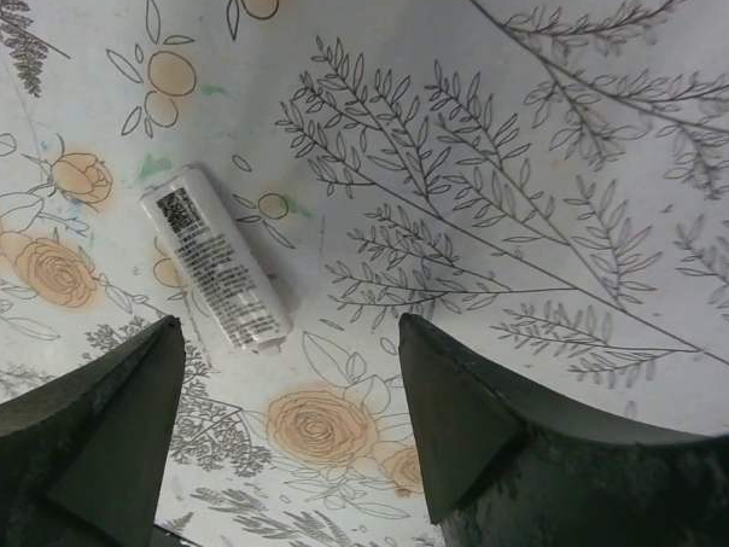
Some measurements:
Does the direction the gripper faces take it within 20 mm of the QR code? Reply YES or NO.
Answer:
NO
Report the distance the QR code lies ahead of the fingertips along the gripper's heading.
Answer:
27 mm
